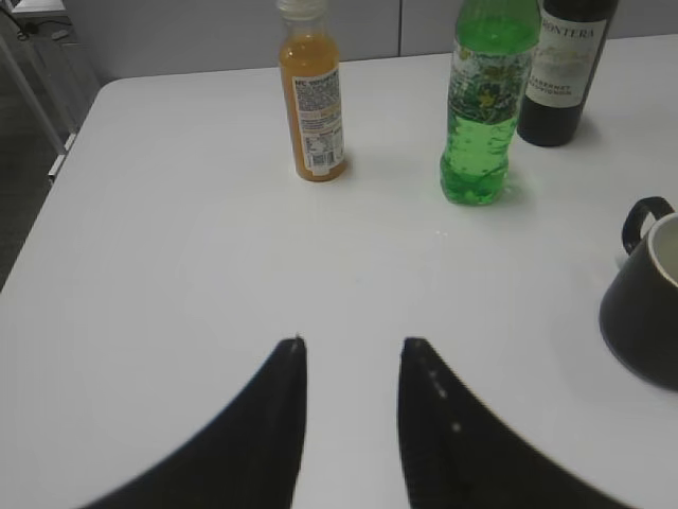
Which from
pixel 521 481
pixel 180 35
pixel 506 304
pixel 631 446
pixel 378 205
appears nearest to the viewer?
pixel 521 481

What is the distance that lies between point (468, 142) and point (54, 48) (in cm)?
77.7

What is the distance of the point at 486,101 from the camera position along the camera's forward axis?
405mm

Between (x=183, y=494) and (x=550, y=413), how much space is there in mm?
345

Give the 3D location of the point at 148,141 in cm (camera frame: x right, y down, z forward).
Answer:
(-21.4, -10.8, 57.8)

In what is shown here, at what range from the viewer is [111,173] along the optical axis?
542mm

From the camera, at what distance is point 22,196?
1.62 metres

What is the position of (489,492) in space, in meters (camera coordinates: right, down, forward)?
(0.018, 0.031, 0.064)

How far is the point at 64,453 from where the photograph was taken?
13.63 inches

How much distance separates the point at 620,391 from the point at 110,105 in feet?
1.98

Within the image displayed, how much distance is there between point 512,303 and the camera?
0.42m

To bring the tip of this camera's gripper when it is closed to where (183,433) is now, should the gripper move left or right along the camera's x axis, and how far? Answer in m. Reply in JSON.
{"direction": "left", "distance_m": 0.109}

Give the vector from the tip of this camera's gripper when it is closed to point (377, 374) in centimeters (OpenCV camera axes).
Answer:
(2.4, 6.6, 26.0)

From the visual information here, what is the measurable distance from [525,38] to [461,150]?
10.6 cm

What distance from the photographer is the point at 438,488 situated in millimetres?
81

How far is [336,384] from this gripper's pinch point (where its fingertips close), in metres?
0.27

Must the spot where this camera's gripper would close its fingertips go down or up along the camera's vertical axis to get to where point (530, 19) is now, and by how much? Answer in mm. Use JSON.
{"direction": "up", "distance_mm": 187}

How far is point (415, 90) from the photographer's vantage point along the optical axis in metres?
0.64

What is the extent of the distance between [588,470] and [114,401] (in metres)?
0.32

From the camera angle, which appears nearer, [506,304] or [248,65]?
[506,304]

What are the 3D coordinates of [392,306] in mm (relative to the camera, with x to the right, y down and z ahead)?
(41, 54, 420)

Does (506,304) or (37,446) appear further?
(506,304)

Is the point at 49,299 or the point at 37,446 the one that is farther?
the point at 49,299

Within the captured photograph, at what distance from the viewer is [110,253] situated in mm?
466

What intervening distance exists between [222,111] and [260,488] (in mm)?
594

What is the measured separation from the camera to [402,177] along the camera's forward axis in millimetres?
529

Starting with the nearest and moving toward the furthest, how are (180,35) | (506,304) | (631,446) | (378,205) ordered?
(631,446) → (506,304) → (378,205) → (180,35)
